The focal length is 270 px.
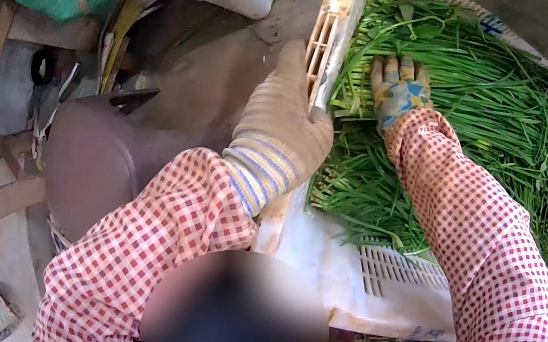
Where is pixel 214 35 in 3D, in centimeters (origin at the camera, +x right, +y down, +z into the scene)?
(-15.3, -32.2, 59.2)

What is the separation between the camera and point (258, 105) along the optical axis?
21.0 cm

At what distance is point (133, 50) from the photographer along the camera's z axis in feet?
2.128

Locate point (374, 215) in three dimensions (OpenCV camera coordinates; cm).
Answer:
(16.9, 7.8, 44.2)

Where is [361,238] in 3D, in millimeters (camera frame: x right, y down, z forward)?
(150, 120, 452)

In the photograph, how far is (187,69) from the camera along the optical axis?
0.626 meters

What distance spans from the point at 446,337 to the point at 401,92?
333mm

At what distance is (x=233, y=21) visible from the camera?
574 millimetres

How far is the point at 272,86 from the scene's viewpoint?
0.675ft

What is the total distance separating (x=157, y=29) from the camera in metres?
0.622

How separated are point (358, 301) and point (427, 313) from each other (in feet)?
0.307

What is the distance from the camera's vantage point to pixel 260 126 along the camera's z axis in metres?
0.205

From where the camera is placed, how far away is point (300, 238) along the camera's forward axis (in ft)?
1.261

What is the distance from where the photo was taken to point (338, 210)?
0.454 meters
